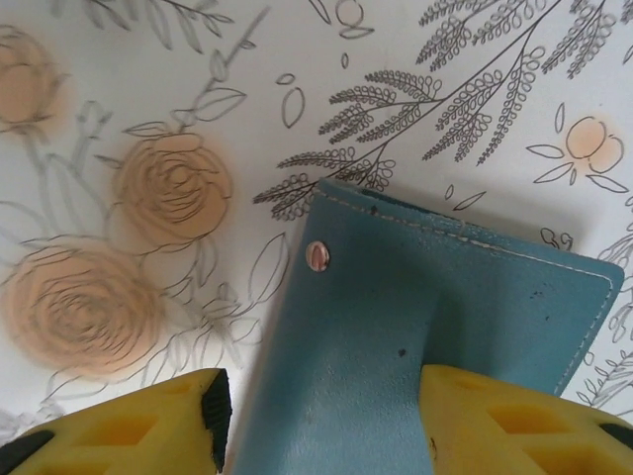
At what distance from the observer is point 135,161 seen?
0.292 feet

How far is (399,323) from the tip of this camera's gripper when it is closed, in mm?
23

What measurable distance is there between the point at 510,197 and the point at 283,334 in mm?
69

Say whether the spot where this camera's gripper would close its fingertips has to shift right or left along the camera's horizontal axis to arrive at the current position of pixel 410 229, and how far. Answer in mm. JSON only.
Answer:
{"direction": "right", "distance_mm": 19}

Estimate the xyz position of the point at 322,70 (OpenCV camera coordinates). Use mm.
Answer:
(1, -38, 87)

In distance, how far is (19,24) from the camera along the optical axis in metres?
0.079

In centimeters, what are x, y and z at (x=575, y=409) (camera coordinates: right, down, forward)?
(4.5, 3.0, 6.8)

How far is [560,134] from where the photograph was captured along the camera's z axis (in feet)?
0.317

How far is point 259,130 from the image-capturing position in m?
0.090

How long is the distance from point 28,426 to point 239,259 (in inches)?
3.09

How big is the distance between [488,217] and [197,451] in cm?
8.7

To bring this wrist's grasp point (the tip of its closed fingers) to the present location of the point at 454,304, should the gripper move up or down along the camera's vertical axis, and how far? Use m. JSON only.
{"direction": "up", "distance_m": 0.019}

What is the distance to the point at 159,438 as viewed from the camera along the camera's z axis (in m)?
0.061

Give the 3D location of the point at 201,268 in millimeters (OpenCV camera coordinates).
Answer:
(-30, 8, 98)

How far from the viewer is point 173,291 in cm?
10.0

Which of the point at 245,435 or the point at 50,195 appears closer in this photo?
the point at 50,195

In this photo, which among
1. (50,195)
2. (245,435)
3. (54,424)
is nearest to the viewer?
(54,424)

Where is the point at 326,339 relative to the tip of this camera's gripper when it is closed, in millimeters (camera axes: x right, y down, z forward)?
(1, -10, 2)

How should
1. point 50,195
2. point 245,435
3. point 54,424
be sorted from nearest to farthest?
point 54,424, point 50,195, point 245,435

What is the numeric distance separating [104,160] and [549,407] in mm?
105

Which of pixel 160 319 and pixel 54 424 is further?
pixel 160 319

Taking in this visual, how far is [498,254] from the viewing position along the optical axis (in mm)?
90

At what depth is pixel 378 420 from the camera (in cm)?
10.2

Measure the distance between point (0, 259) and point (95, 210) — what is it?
27 mm

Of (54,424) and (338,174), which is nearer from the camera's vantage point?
(54,424)

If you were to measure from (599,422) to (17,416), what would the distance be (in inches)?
5.46

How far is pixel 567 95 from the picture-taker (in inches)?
3.69
